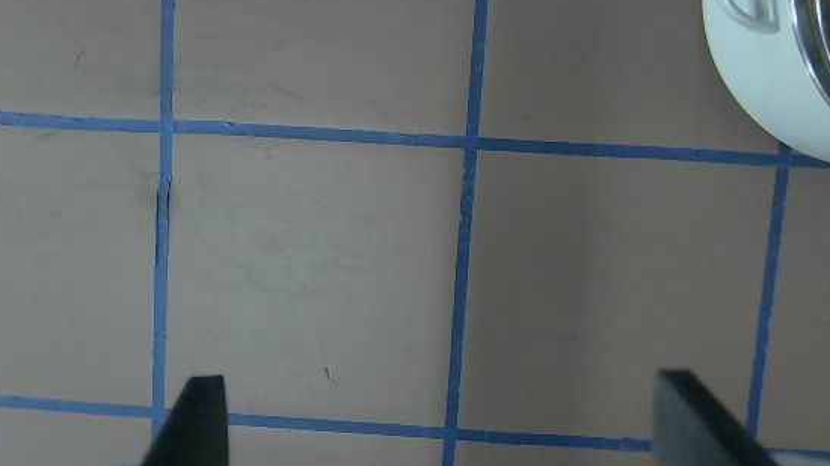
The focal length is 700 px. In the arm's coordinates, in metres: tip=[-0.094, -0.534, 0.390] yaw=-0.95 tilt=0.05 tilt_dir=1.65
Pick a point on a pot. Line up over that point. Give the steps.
Pot: pixel (759, 32)
Spot straight below the gripper: (415, 170)
Gap right in the image ≈ 0.207 m
Gap up in the image ≈ 0.098 m
Image right, in the arm's axes = (cos(yaw), sin(yaw)) = (cos(-0.95), sin(-0.95)) = (0.582, -0.813)
Image up, in the arm's axes = (-sin(yaw), cos(yaw)) = (0.813, 0.582)
Move = gap right × image right + gap up × image up = 0.207 × (0.582, -0.813) + 0.098 × (0.813, 0.582) = (0.200, -0.111) m
Target = tip + move = (-0.094, -0.534) + (0.200, -0.111) = (0.106, -0.645) m
Length of the move = √(0.200² + (-0.111)²) = 0.229 m
Lined up before moving (within 0.02 m)? 0.229 ≥ 0.02, so no
